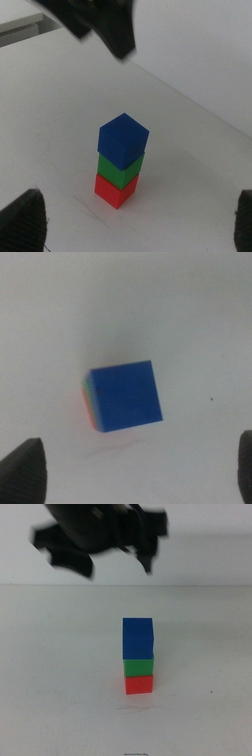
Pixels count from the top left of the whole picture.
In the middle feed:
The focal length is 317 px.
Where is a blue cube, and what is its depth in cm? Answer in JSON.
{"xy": [125, 394], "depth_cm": 25.9}
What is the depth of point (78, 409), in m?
0.375
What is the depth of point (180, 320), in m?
0.428
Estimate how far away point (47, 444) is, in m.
0.362
